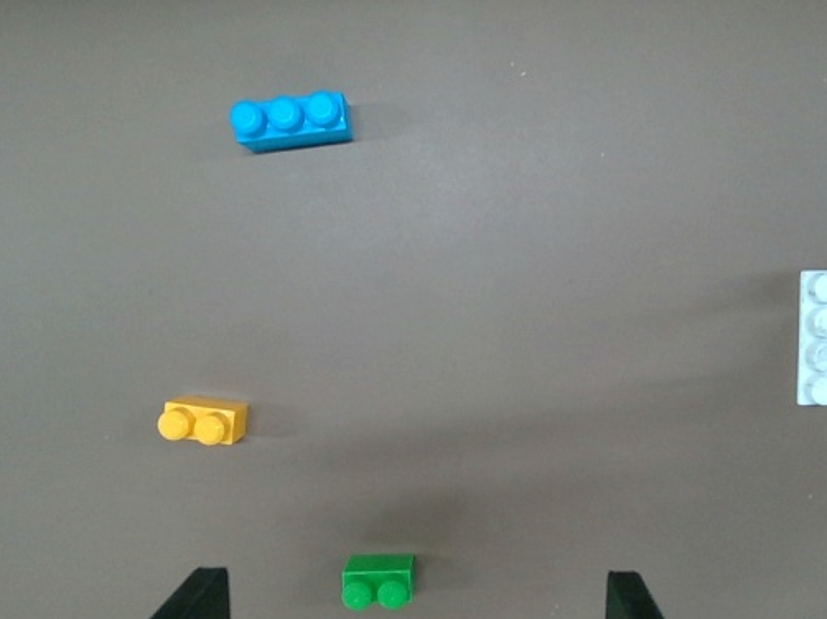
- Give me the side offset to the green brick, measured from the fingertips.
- left 69 mm
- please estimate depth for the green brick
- approx. 581 mm
